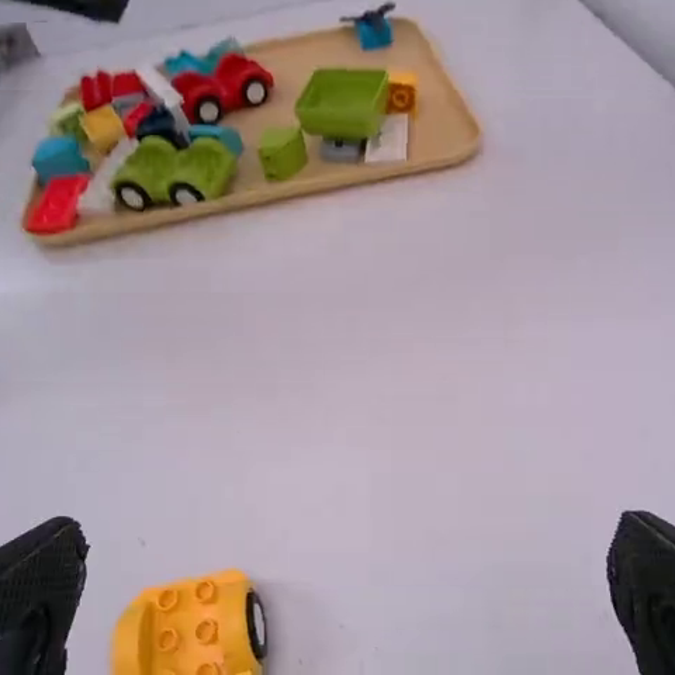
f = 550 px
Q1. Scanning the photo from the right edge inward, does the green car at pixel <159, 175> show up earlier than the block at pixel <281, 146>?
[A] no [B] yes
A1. [A]

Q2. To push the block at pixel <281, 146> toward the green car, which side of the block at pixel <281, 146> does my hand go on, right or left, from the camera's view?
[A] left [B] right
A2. [B]

